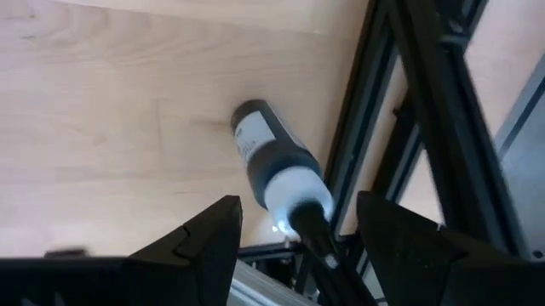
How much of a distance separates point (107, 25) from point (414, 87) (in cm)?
16.8

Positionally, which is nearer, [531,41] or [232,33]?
[232,33]

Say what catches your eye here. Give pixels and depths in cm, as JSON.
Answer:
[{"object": "rail", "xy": [358, 121], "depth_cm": 20.7}, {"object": "dark white-capped bottle", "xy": [268, 161], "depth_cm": 14.2}]

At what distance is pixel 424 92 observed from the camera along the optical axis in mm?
135

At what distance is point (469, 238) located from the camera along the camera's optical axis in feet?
0.22

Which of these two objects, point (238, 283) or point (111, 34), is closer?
point (111, 34)

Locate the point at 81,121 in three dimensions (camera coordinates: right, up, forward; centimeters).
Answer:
(-12.1, 2.1, 17.0)

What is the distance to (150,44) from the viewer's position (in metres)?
0.16

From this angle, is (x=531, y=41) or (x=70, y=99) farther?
(x=531, y=41)

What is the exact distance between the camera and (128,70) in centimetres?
16.2

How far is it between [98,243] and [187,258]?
0.21 meters

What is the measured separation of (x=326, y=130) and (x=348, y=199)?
69mm

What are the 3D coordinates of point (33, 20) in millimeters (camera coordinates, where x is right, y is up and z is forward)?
(-124, 69, 139)

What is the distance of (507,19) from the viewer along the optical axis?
0.20 meters

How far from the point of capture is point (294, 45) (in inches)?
7.07

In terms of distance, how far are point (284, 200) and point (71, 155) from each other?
0.486ft

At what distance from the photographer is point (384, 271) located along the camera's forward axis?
0.08 metres

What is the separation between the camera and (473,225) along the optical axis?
0.368 ft
